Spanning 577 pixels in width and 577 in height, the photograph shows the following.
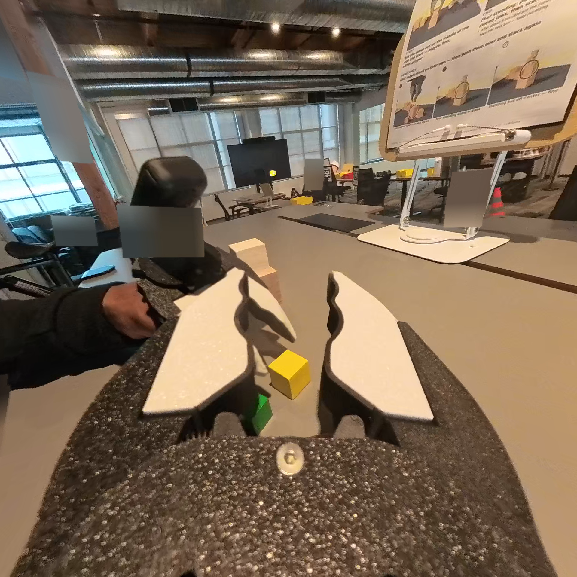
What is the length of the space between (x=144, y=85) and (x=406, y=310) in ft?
18.875

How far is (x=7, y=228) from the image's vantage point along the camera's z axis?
310.9cm

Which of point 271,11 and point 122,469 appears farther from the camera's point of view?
point 271,11

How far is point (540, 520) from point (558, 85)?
0.464m

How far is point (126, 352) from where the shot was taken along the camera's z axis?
297mm

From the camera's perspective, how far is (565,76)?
0.298 metres

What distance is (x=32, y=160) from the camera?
163.40 inches

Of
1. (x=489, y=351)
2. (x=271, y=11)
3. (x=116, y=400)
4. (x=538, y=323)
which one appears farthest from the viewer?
(x=271, y=11)

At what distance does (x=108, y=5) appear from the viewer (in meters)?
2.721

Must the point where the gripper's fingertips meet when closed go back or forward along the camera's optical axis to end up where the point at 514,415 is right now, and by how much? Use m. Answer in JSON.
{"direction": "forward", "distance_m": 0.023}

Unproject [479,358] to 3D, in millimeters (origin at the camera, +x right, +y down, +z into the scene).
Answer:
(167, 61, 212)

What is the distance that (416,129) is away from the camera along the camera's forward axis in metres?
0.468

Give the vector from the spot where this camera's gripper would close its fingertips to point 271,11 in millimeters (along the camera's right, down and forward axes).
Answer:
(-156, -2588, 2131)

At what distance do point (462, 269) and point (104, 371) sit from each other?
1.590ft

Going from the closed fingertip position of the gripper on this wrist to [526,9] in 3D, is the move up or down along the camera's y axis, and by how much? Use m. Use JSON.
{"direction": "up", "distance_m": 0.359}

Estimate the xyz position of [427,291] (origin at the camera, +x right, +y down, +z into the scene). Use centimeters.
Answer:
(18.1, 0.4, 31.5)

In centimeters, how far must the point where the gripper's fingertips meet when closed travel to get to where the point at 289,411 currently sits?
12.1

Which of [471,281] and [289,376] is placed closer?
[289,376]

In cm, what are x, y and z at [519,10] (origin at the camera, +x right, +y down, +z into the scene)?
(31.1, -37.4, 32.6)

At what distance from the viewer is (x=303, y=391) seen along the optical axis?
20.9 cm

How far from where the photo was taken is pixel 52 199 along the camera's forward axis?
14.469 ft

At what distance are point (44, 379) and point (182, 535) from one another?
35.8 centimetres

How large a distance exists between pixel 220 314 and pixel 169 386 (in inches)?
1.25

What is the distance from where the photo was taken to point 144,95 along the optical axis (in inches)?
167.74

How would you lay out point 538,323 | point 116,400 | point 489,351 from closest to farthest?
1. point 116,400
2. point 489,351
3. point 538,323

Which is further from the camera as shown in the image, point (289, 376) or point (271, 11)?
point (271, 11)

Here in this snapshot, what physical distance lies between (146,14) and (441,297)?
182.67 inches
